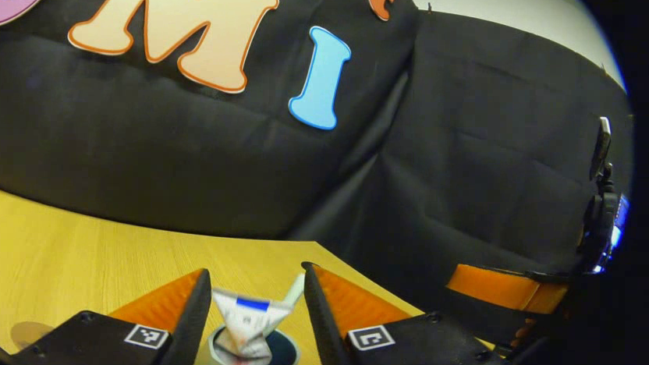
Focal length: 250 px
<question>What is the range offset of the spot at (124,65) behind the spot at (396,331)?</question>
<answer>The spot at (124,65) is farther by 19.0 cm.</answer>
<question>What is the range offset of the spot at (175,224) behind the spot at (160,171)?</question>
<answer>The spot at (175,224) is farther by 6.0 cm.</answer>
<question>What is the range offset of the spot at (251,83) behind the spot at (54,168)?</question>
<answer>The spot at (251,83) is farther by 21.4 cm.</answer>
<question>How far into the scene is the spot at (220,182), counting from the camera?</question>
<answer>Close to 46.9 cm.</answer>
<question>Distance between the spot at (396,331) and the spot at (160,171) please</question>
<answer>Approximately 45.2 cm.</answer>
